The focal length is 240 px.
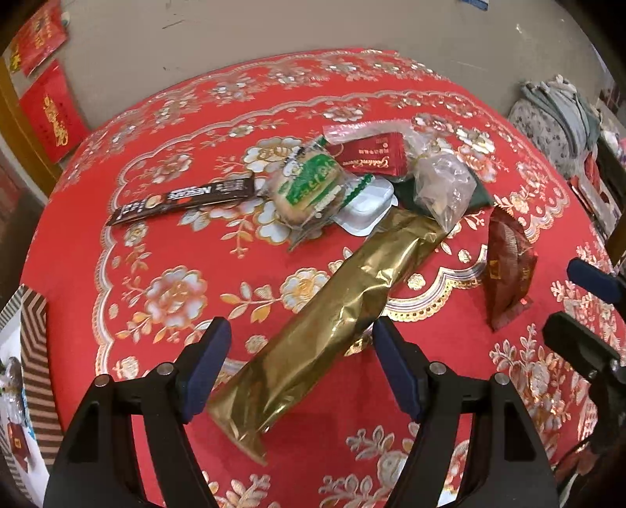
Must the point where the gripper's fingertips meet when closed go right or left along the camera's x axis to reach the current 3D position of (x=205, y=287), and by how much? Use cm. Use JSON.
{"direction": "left", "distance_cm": 6.2}

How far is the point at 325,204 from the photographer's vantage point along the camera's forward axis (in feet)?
0.444

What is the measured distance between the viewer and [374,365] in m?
0.119

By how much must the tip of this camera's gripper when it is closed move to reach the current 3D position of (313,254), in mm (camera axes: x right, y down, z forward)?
(8, -36, 25)

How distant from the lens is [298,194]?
14.6 cm

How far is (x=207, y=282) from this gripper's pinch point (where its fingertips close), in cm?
6.7

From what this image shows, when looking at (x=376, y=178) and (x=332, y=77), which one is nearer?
(x=376, y=178)

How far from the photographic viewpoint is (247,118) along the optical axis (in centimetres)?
25.3

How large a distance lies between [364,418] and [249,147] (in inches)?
9.55

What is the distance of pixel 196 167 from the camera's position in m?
0.212

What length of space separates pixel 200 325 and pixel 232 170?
0.138 m

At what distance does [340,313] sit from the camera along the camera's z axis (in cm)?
10.5

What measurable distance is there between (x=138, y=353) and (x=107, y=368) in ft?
0.122

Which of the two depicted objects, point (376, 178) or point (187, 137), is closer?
point (376, 178)

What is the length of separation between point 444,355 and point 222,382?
0.130 m

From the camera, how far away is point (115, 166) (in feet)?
0.796

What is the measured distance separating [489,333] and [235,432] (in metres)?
0.160

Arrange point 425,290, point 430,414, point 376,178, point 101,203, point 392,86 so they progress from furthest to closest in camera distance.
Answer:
point 392,86, point 101,203, point 376,178, point 425,290, point 430,414

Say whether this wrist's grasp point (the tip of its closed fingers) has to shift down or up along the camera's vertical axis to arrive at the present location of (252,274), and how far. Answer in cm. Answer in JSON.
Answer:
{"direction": "up", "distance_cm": 2.3}

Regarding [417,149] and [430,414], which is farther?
[417,149]

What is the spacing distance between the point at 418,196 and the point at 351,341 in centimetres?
9.8

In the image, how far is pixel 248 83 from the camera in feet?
1.061

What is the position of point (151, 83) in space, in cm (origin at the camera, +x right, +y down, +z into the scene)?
(-34.7, -40.2, 36.7)

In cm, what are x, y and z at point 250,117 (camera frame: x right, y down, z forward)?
(-6.0, -16.8, 25.3)

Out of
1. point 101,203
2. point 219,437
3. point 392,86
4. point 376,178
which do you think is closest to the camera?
point 219,437

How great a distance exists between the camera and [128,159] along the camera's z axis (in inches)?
9.61

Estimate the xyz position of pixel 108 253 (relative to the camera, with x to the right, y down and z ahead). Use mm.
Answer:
(-176, -3, 169)
